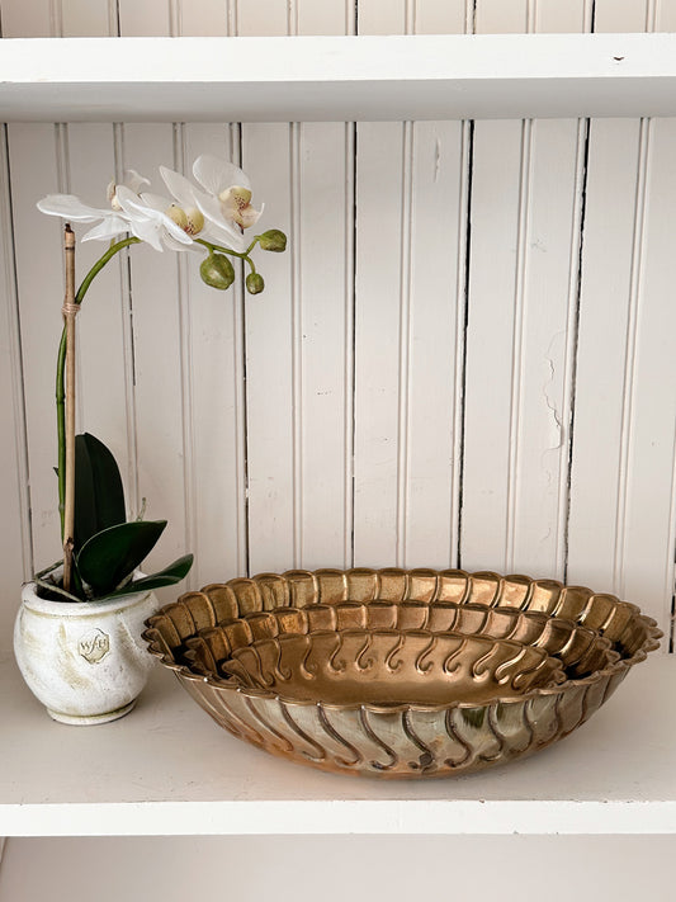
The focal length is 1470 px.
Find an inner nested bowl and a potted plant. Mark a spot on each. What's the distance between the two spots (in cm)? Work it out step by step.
Inner nested bowl: at (420, 617), depth ≈ 108.3 cm
Potted plant: at (90, 487), depth ≈ 104.0 cm
Offset across the image ≈ 25.4 cm
Depth offset = 108.3 − 104.0 = 4.3 cm
Distance = √(offset across the image² + depth offset²) = √(25.4² + 4.3²) = 25.8 cm
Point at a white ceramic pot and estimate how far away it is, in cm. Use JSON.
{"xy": [84, 653], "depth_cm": 97.7}
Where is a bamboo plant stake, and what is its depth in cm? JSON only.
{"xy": [70, 405], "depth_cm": 97.3}
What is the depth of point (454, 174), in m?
1.077
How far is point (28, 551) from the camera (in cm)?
112.7
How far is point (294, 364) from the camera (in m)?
1.106
